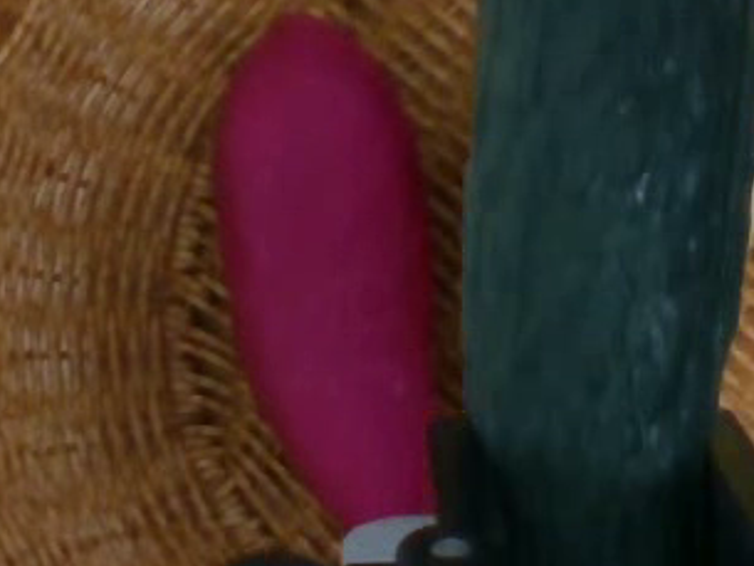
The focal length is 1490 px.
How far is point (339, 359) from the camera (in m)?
0.307
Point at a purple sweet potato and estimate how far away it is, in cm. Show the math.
Location: (325, 295)
Edge pixels: (222, 278), (432, 263)
Size in pixels = sqrt((432 - 222)^2 + (278 - 263)^2) = 211 px
Physical size ≈ 4.5 cm
Depth = focal length * physical size / size in pixels = 1490 * 4.5 / 211 = 31.8 cm
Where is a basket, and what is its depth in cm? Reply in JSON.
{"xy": [23, 231], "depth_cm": 33.3}
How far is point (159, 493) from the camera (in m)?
0.345
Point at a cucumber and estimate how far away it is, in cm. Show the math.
Location: (621, 184)
Edge pixels: (466, 217), (750, 233)
Size in pixels = sqrt((750 - 466)^2 + (233 - 217)^2) = 284 px
Physical size ≈ 3.3 cm
Depth = focal length * physical size / size in pixels = 1490 * 3.3 / 284 = 17.3 cm
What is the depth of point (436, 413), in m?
0.312
